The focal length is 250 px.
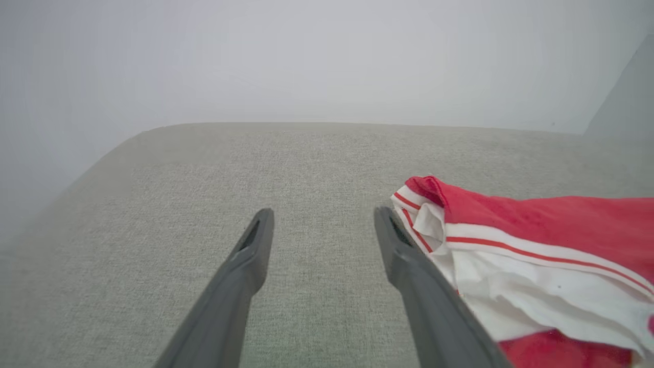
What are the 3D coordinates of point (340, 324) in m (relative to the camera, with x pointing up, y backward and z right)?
(-0.099, -0.167, 0.010)

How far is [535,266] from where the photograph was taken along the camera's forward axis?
166mm

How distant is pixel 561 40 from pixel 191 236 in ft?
2.54

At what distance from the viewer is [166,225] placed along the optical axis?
0.776 ft

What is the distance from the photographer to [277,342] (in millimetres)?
159

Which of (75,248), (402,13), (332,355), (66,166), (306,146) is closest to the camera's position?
(332,355)

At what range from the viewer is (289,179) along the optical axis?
286mm

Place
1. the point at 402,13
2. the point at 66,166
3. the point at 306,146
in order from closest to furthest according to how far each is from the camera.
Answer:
the point at 306,146 < the point at 402,13 < the point at 66,166

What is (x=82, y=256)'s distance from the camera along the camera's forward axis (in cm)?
21.2

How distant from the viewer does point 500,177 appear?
0.29 meters

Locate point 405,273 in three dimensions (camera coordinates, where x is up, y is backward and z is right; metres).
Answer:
(-0.030, -0.076, 0.024)

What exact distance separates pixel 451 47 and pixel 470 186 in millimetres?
394

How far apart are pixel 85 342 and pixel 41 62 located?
2.163 feet

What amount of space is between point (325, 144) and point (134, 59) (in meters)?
0.47

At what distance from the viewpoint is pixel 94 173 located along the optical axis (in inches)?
12.78

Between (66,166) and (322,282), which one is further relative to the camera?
(66,166)

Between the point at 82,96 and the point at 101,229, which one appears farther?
the point at 82,96

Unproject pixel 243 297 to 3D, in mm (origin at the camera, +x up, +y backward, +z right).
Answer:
(-35, -71, -23)

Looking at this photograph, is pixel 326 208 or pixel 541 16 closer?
pixel 326 208

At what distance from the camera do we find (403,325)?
167mm

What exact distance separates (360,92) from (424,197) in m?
0.42

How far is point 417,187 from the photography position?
0.702 ft

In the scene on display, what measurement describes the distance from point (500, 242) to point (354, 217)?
114 millimetres
